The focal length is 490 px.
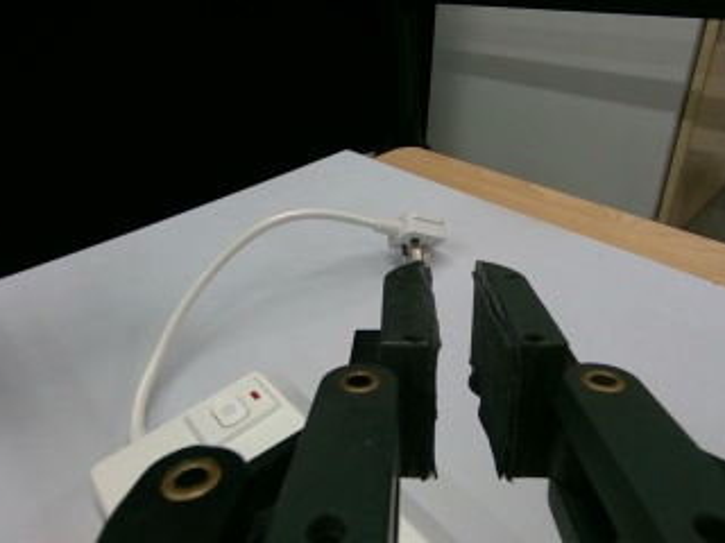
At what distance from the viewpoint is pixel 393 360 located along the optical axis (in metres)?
0.079

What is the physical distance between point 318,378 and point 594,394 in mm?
232

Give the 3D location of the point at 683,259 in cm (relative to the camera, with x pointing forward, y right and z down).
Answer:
(36.9, 25.6, -1.0)

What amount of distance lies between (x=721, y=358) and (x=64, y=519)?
343 millimetres

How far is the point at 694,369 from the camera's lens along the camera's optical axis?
0.840 feet

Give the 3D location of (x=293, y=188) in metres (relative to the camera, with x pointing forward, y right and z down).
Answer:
(0.508, -0.069, -0.084)

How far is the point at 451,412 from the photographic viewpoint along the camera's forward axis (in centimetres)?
25.3

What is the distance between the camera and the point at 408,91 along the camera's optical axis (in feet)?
4.503

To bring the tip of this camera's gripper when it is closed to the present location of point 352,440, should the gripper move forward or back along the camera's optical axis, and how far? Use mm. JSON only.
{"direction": "back", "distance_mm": 50}

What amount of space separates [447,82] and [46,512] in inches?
65.14

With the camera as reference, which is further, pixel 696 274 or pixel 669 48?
pixel 669 48

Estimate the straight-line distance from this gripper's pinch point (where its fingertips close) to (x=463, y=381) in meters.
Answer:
0.172

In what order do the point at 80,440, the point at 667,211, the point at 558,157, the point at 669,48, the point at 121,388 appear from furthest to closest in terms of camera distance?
the point at 558,157, the point at 667,211, the point at 669,48, the point at 121,388, the point at 80,440

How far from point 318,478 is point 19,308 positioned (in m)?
0.403

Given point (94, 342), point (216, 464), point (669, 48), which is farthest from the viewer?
point (669, 48)

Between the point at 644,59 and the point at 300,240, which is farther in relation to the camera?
the point at 644,59

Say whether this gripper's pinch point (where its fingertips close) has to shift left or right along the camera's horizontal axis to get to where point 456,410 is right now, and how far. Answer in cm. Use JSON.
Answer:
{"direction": "right", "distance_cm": 3.1}

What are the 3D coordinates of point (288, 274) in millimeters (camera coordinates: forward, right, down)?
(378, -55, 3)

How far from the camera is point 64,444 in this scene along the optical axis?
268 millimetres

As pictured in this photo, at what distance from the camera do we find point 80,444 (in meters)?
0.267

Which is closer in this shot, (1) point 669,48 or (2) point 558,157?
(1) point 669,48

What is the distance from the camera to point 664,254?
1.233ft

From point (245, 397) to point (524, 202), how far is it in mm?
341

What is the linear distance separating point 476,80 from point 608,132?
0.460 metres

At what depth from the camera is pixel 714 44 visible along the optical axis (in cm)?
106.5

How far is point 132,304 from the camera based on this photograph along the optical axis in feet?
1.206

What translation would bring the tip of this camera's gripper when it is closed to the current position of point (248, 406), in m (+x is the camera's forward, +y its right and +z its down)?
(0.130, -0.073, 0.056)
